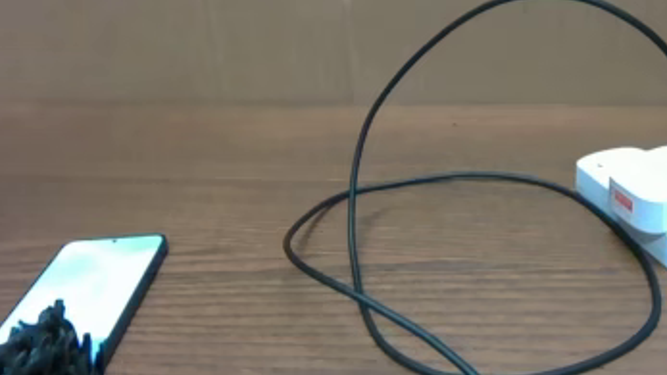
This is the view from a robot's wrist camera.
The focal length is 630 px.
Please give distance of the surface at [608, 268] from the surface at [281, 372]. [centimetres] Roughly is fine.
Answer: 21
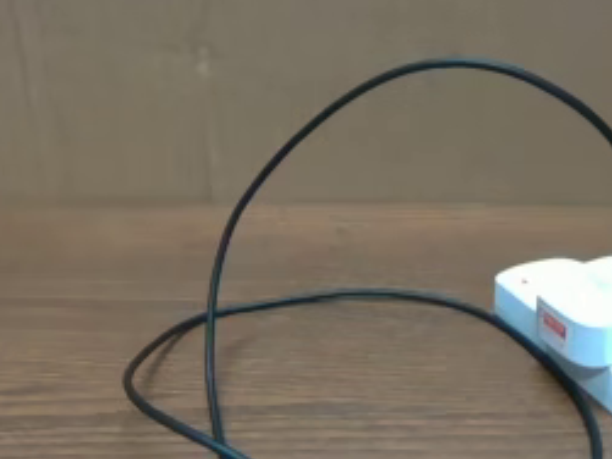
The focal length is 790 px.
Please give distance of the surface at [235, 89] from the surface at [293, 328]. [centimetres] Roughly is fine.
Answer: 22
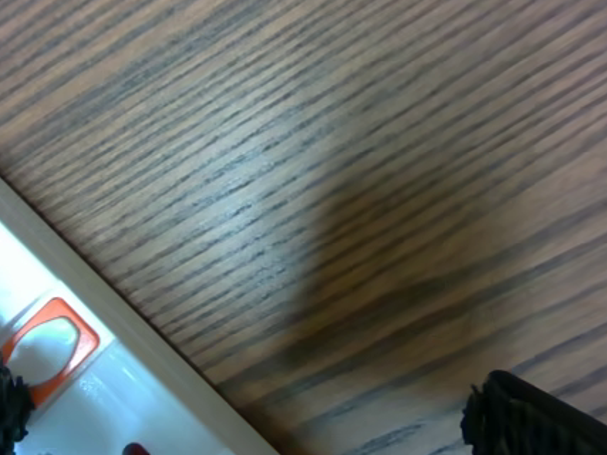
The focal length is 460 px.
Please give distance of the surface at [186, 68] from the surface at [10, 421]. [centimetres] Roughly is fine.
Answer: 9
